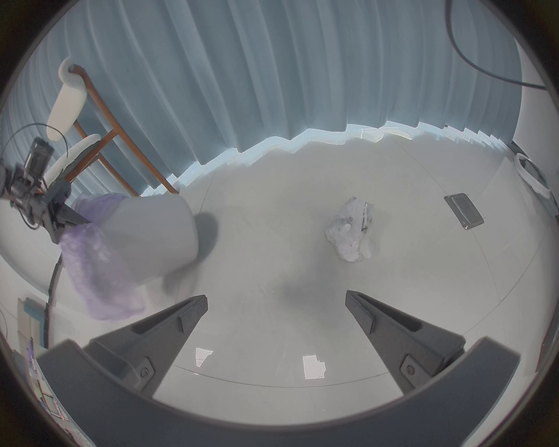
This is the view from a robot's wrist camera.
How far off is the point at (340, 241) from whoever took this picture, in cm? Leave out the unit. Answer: 27.5
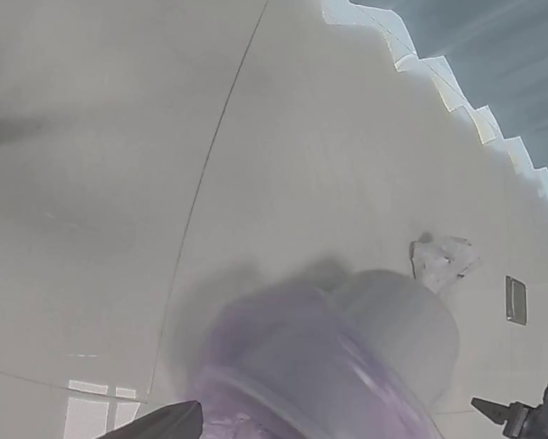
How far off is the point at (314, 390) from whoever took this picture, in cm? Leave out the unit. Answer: 26.6
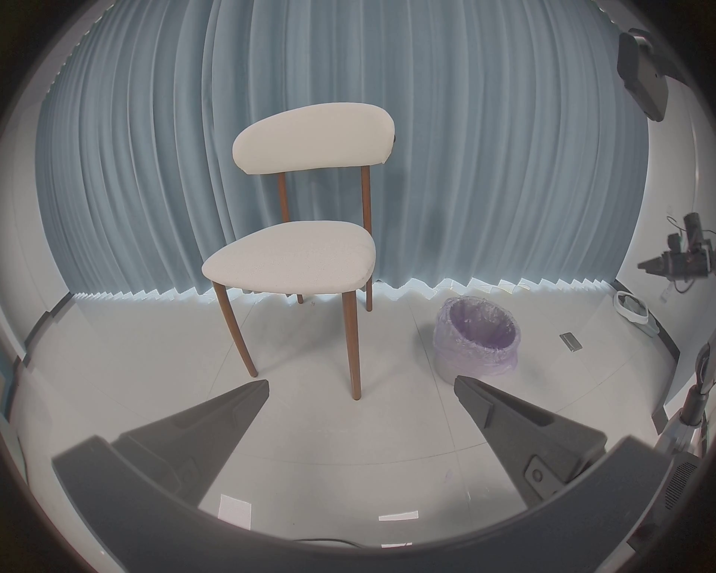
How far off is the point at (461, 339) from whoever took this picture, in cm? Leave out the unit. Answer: 45.4
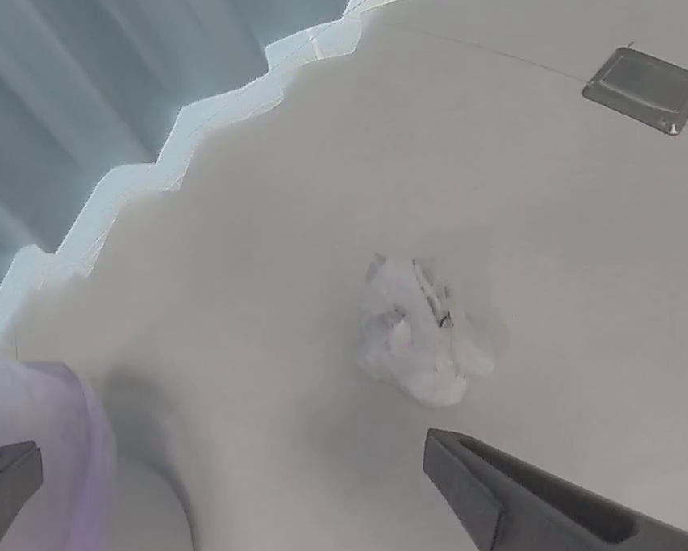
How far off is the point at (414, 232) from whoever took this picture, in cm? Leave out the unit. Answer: 41.3
